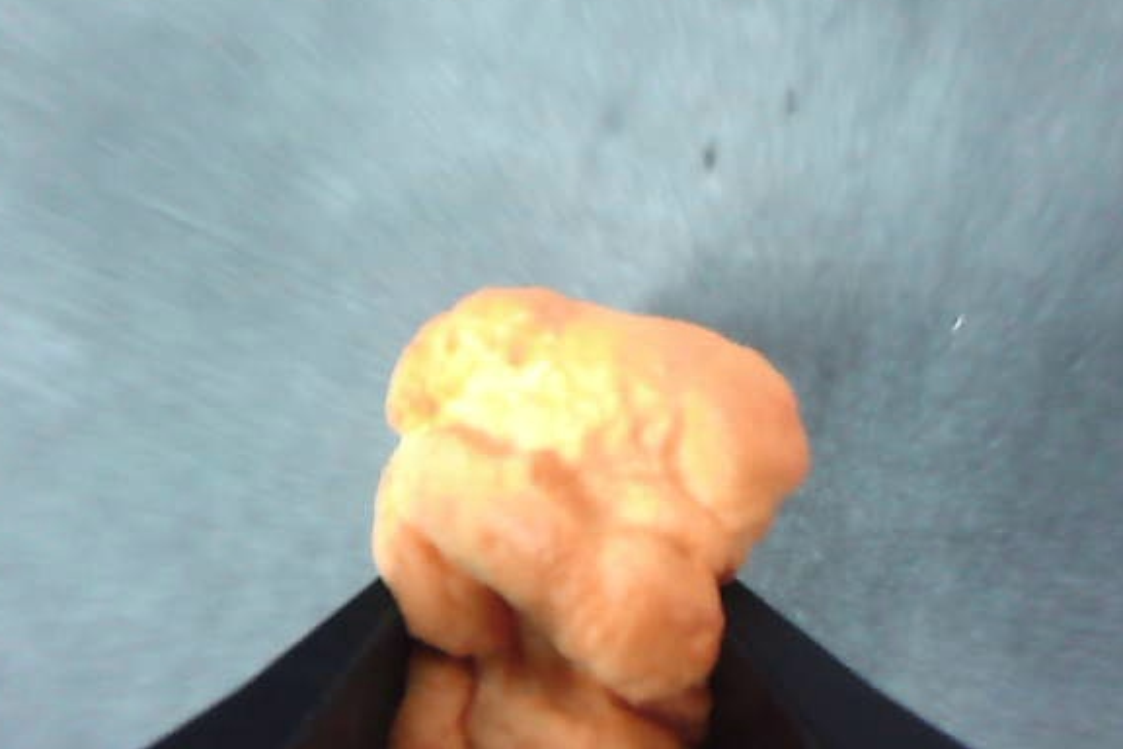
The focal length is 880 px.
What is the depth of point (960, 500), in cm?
18.0
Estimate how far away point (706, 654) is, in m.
0.09
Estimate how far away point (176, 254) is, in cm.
21.5
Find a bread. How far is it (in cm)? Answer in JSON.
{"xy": [576, 476], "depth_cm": 9.2}
